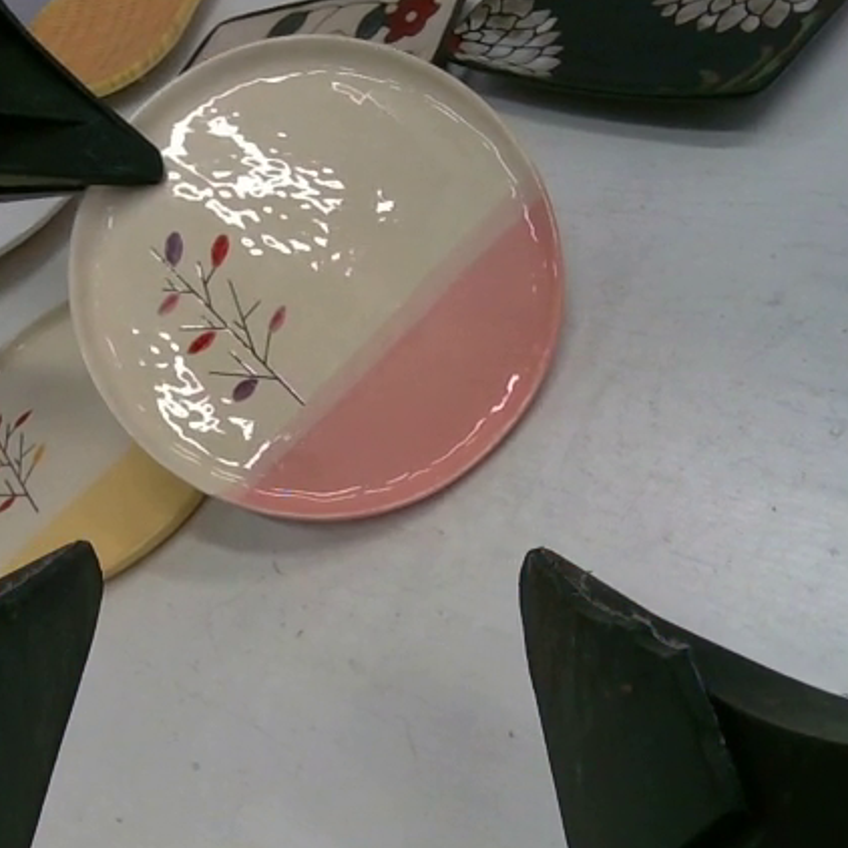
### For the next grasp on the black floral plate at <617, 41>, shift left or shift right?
Right.

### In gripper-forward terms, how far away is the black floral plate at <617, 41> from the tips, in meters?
0.382 meters.

